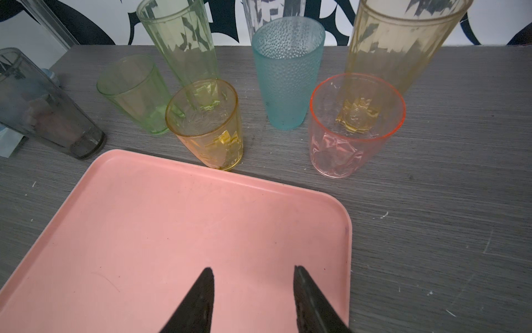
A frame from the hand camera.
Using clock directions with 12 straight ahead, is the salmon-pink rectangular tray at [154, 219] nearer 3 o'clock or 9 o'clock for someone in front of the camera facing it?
3 o'clock
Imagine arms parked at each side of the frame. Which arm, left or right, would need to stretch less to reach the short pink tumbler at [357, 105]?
right
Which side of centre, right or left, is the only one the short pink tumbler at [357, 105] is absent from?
left
